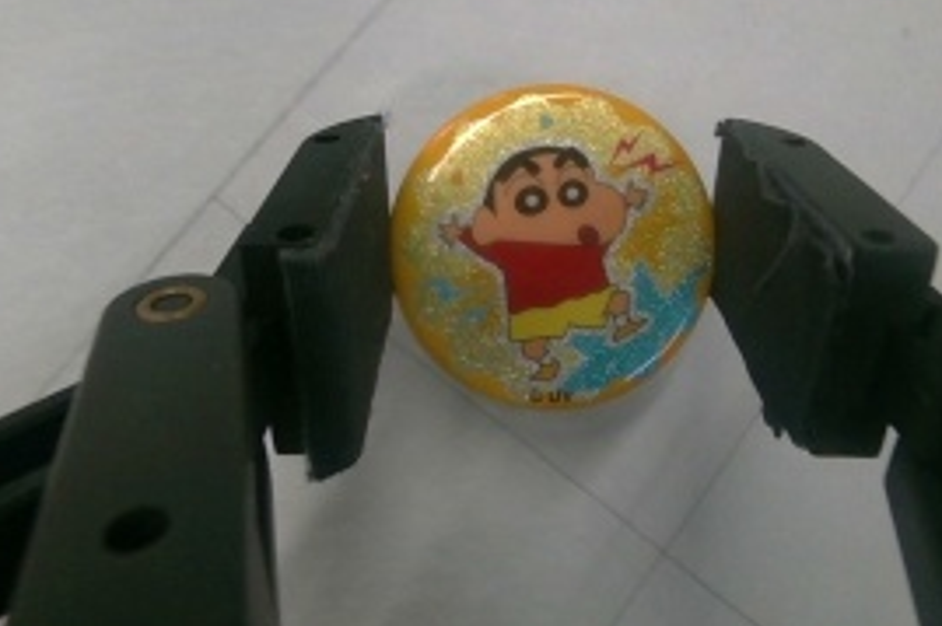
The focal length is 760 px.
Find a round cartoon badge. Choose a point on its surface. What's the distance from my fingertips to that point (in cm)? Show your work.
Where the fingertips would meet: at (534, 219), depth ≈ 10.8 cm
Round cartoon badge: at (555, 208), depth ≈ 9.2 cm
Ahead = object depth - fingertip depth = 9.2 - 10.8 = -1.6 cm
Right of the fingertips ≈ 0.2 cm
Down from the fingertips ≈ -0.1 cm
Straight-line distance = √(ahead² + right² + down²) = √((-1.6)² + 0.2² + (-0.1)²) = 1.6 cm
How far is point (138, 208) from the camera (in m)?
0.12
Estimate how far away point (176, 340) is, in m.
0.07
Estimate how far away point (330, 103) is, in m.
0.13
